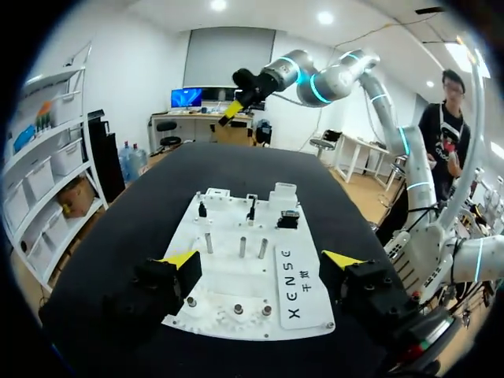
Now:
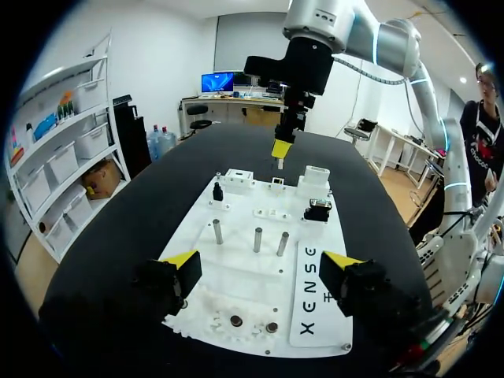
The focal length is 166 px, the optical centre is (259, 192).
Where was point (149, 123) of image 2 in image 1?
[119, 139]
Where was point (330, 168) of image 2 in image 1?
[296, 183]
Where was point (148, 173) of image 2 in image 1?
[131, 192]
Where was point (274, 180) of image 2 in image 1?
[248, 196]
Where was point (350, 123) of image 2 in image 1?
[316, 134]
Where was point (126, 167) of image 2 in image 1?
[100, 184]
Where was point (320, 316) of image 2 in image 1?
[303, 303]
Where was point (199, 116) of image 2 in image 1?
[168, 132]
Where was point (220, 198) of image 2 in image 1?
[205, 215]
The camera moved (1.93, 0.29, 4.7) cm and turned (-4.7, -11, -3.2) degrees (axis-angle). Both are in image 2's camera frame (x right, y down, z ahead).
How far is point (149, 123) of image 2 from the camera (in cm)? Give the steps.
In image 1: (119, 139)
Lens distortion: too large to triangulate
Depth by eye ~ 176.8 cm
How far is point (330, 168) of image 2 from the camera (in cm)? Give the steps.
In image 1: (296, 183)
Lens distortion: too large to triangulate
Depth by eye ~ 43.4 cm
